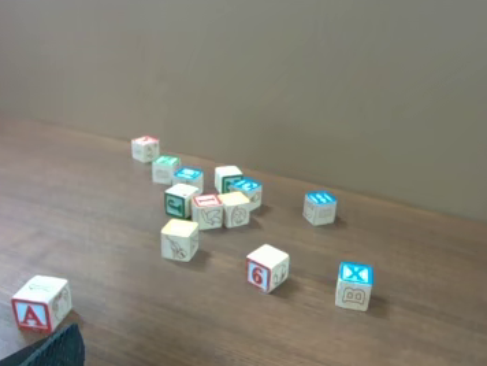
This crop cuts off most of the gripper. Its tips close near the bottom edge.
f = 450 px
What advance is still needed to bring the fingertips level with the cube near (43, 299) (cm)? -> 19.6 cm.
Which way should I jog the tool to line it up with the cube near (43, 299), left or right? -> Left.
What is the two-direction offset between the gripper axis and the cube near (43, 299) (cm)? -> 19.5 cm to the left and 14.3 cm down.
